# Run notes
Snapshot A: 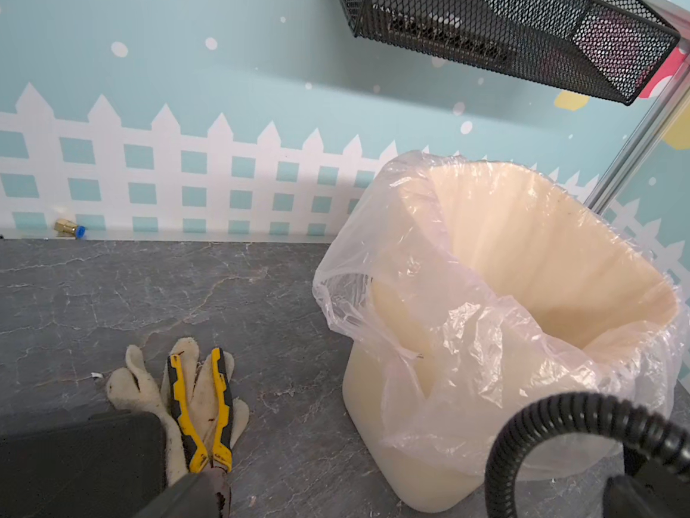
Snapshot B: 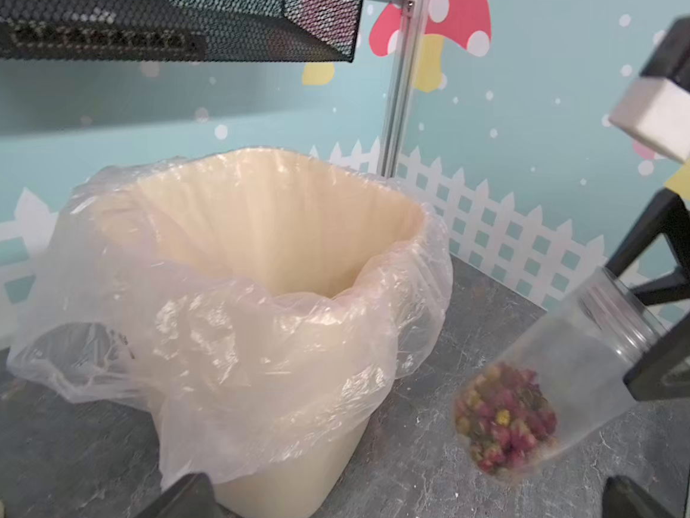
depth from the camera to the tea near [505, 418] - 21.6 centimeters
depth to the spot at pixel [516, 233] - 76.5 centimeters
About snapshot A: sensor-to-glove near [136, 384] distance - 40.6 centimeters
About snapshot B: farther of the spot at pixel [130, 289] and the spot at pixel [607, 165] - The spot at pixel [607, 165]
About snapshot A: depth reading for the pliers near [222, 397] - 41.5 centimeters
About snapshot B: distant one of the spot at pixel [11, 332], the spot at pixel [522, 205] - The spot at pixel [522, 205]
